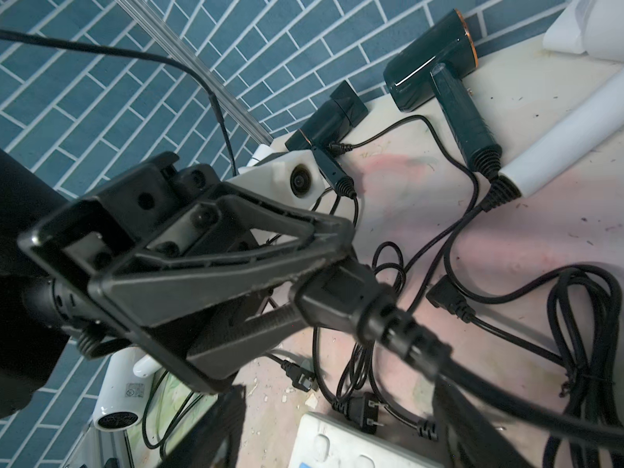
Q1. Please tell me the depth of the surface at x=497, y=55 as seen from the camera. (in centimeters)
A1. 34.2 centimeters.

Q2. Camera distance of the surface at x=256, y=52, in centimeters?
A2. 57.4 centimeters or so.

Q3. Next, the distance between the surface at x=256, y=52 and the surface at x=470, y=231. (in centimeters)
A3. Roughly 55.4 centimeters.

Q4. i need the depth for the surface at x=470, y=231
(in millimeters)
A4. 244 millimeters, roughly.

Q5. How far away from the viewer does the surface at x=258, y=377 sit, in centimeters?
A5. Somewhere near 33.5 centimeters.

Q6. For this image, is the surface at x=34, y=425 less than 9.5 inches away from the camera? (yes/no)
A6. No

